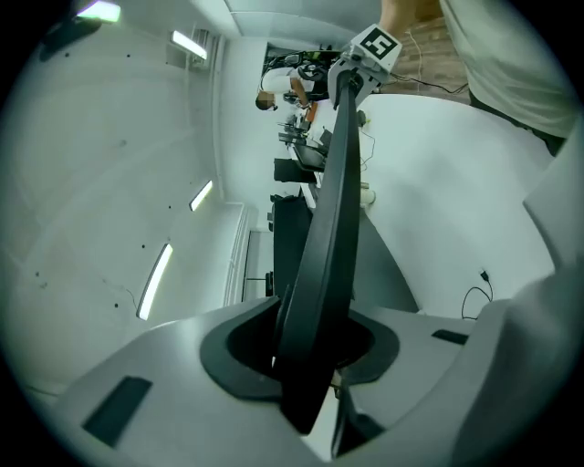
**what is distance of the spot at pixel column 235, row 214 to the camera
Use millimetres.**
4539 millimetres

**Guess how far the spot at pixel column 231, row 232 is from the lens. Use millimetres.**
4006 millimetres

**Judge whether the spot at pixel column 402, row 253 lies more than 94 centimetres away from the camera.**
no

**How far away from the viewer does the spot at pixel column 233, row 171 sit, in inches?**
162.0 inches

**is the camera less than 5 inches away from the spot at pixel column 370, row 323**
yes

